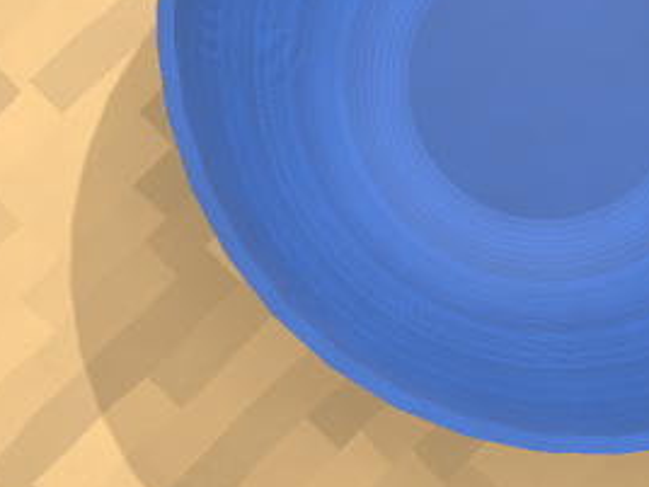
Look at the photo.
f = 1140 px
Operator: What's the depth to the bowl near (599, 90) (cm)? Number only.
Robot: 24.2
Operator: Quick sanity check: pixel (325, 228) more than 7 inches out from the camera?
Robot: Yes.
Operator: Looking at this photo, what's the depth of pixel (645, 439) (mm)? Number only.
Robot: 188
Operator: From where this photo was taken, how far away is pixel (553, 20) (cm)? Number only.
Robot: 24.3
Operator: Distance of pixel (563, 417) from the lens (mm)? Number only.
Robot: 201
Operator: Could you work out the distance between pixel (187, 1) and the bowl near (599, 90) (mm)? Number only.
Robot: 90
